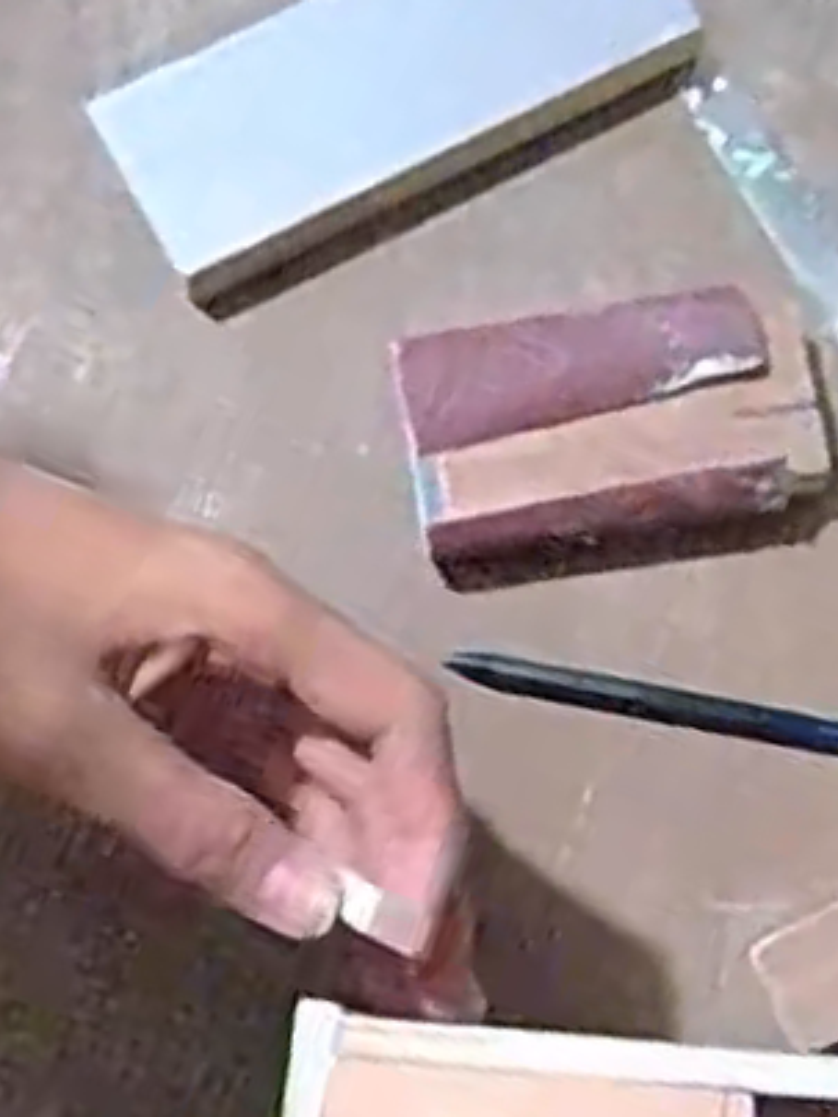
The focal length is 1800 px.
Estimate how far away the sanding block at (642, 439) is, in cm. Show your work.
Edge pixels: (412, 474), (828, 408)
True size ≈ 11.7 cm
Apparent size = √((828 - 412)² + (474 - 408)²) = 421 px
Depth = focal length · true size / apparent size = 1800 · 11.7 / 421 = 50.0 cm
